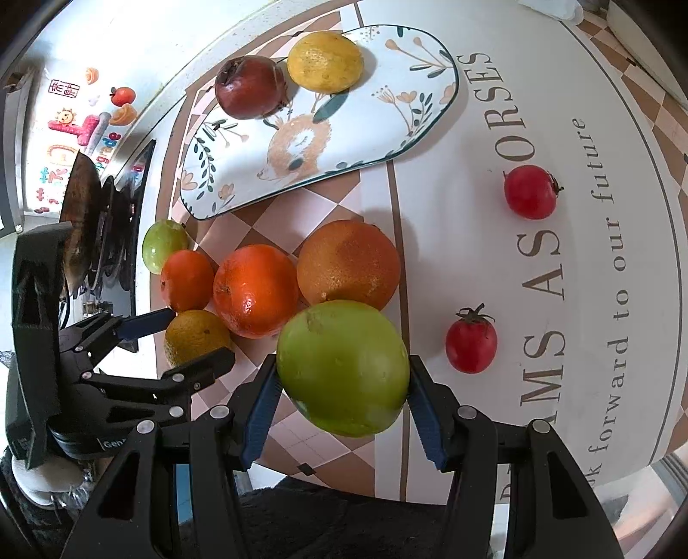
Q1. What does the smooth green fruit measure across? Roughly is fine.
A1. 5 centimeters.

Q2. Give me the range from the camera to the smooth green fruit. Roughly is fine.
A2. 9 centimeters.

